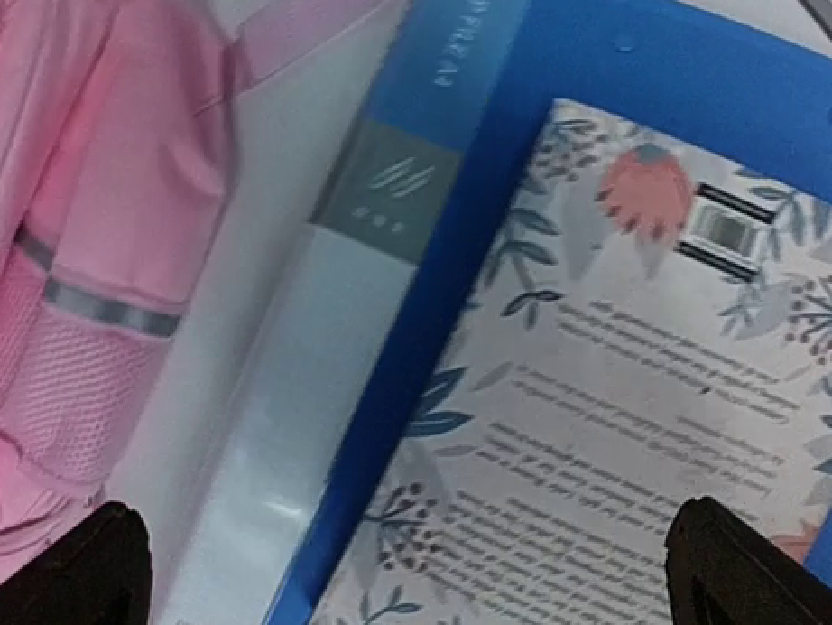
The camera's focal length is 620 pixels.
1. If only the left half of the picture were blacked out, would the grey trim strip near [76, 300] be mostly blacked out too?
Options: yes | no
yes
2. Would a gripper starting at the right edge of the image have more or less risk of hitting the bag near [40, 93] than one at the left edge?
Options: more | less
less
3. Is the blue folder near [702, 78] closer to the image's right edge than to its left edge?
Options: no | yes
yes
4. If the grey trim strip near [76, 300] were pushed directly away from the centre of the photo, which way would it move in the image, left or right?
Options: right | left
left
